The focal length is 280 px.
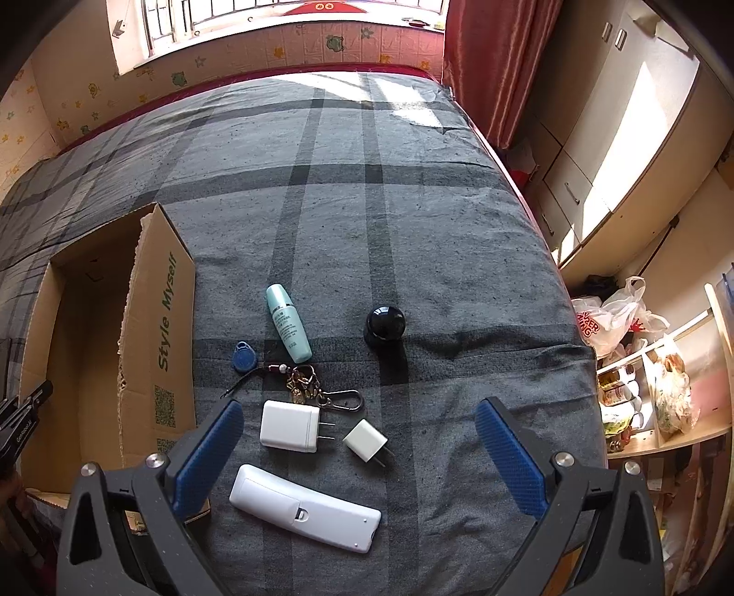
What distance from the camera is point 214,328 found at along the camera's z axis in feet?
0.91

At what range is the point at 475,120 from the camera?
0.86m

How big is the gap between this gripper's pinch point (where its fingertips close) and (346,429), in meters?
0.13

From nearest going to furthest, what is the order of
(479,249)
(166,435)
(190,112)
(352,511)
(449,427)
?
(166,435), (352,511), (449,427), (479,249), (190,112)

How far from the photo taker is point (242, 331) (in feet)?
0.92

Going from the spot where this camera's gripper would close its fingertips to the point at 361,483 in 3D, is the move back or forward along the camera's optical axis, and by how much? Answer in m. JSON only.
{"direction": "forward", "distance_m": 0.091}

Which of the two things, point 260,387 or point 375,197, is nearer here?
point 260,387

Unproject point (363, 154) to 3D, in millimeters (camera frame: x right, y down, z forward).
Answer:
(2, -279, 425)

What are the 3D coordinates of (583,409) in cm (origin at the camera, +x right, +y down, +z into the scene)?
(25.3, 10.4, 23.6)

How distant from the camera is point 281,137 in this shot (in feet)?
1.47

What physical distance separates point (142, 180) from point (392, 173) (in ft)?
1.65

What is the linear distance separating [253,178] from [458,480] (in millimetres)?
484

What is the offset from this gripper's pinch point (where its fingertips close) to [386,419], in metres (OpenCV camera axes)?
(0.022, 0.057, 0.120)

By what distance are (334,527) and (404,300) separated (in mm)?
237

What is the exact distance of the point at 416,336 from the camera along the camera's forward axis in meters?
0.28

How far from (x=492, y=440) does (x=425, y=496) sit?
163 millimetres

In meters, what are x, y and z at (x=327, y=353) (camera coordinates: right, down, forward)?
(-0.033, 0.035, 0.273)

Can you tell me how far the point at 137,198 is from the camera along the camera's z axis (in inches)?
14.74

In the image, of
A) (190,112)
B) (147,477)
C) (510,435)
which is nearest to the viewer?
(147,477)

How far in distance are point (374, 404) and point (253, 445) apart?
0.400ft

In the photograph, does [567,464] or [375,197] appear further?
[375,197]

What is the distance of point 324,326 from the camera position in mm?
285

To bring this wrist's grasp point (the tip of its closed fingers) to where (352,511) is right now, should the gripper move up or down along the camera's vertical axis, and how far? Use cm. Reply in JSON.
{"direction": "down", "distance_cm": 12.9}

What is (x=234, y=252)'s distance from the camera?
1.050 feet

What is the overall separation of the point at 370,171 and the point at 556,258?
92.9 cm

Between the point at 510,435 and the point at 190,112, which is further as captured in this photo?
the point at 190,112

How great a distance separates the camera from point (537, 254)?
0.33 metres
